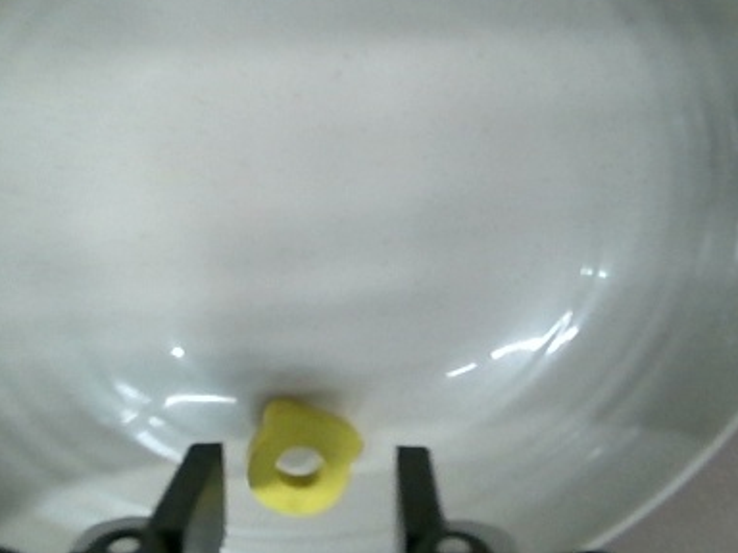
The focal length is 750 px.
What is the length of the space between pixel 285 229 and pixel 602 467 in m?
0.106

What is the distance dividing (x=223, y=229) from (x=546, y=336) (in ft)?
0.273

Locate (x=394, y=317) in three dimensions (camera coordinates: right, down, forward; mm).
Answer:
(6, 9, 173)

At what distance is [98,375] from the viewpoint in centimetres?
16.7

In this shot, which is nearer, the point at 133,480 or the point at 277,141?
the point at 277,141

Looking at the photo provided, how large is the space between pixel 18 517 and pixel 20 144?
0.295 feet

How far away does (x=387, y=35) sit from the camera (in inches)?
5.34

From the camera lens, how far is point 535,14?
13.7 centimetres

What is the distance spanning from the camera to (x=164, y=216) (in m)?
0.149

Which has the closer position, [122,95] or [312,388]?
[122,95]

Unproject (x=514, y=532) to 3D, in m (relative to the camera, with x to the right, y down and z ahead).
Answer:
(0.039, 0.069, 0.206)

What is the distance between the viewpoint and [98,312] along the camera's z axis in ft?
0.519

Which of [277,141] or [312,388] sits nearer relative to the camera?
[277,141]

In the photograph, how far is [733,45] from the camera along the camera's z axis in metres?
0.136

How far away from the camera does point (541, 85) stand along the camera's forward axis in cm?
14.6

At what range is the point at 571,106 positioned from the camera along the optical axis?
0.491ft

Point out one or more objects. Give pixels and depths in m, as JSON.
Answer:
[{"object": "beige plate", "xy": [319, 102], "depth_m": 0.141}]

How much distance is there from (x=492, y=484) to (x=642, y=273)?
71 mm
